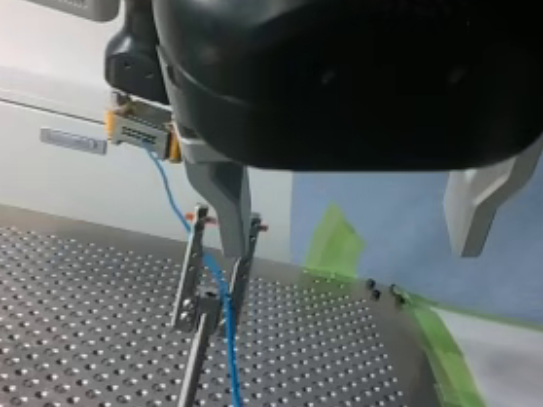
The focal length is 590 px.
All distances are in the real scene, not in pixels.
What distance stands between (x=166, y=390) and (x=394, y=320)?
0.291 m

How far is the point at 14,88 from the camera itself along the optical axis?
3.718ft

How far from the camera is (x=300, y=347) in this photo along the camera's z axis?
0.520 meters

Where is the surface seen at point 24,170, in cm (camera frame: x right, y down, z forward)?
(-45.7, -6.1, 113.0)

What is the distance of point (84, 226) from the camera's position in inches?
26.70

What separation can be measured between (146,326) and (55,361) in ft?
0.292

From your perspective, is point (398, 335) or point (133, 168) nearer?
point (398, 335)

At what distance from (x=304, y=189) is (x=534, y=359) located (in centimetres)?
52.2

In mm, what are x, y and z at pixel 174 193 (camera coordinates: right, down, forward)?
(-185, -18, 1139)

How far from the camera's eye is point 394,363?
1.747 feet

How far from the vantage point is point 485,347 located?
615mm

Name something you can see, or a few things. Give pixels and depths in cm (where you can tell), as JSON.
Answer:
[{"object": "blue cable", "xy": [230, 359]}, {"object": "clip post", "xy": [191, 370], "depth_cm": 29.9}]

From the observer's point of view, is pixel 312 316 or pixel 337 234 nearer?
pixel 312 316

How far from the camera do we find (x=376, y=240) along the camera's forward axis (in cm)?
95.8

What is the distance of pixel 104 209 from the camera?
114.6cm

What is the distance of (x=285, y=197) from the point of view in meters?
1.130

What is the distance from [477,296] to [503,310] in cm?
4.0

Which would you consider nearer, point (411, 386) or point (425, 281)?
point (411, 386)
